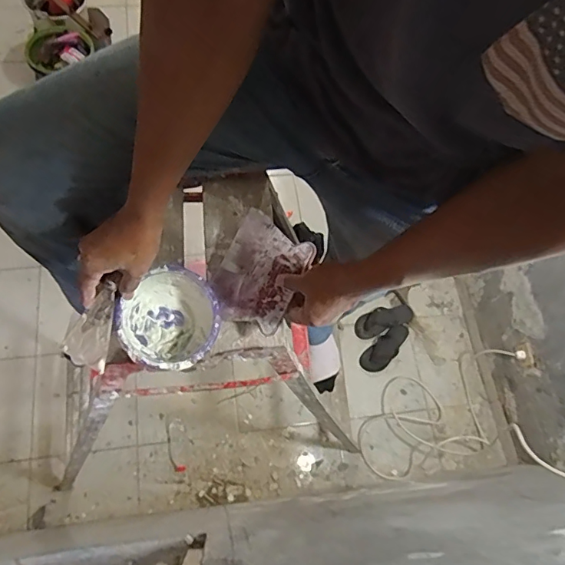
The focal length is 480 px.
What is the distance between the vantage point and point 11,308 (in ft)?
6.61

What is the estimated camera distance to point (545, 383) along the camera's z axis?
5.662ft

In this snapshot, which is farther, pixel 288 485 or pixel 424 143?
pixel 288 485

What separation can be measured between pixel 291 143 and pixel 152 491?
5.598 feet

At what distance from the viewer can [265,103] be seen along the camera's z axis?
47.3cm

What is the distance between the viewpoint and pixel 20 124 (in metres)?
0.47

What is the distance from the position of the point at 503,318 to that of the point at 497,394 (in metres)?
0.33

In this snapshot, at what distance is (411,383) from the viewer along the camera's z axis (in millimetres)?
2107

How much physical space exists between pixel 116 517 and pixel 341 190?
172.2cm

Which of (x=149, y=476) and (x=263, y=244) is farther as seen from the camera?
(x=149, y=476)

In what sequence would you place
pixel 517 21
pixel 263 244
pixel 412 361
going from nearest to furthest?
pixel 517 21 → pixel 263 244 → pixel 412 361

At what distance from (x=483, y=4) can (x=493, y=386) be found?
7.021 feet

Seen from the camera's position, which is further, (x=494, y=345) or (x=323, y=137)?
(x=494, y=345)

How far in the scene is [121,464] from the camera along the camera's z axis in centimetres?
187.9

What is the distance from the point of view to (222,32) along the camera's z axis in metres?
0.34

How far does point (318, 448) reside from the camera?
1981 mm

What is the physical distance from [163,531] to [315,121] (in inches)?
68.71

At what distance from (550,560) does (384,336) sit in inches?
63.62

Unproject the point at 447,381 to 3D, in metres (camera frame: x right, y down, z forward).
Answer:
(0.715, 0.429, 2.120)

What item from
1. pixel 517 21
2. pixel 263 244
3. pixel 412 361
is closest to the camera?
pixel 517 21

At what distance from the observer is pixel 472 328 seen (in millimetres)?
2183

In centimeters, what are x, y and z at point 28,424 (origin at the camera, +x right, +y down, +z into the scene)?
(-100.6, 56.4, 188.2)

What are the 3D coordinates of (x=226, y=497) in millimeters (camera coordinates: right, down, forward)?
(-218, 824, 1860)
